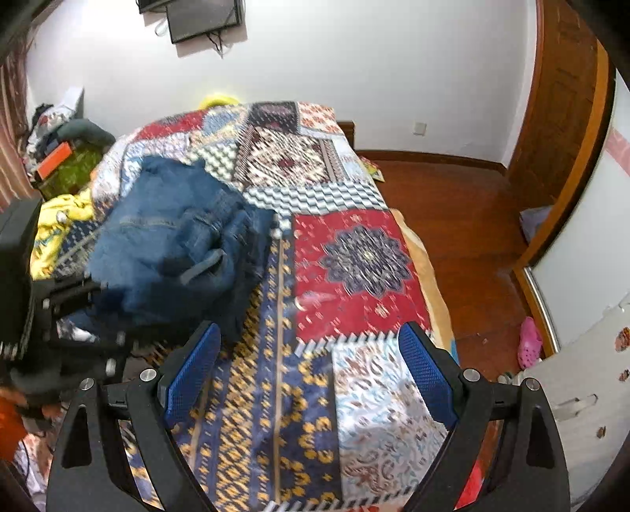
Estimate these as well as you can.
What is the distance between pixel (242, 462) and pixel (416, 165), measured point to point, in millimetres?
1748 millimetres

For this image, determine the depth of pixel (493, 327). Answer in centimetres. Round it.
73 centimetres

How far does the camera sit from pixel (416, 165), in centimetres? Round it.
146 centimetres

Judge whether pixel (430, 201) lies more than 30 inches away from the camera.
yes

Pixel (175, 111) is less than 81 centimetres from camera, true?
no

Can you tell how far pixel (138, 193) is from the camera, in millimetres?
275 millimetres

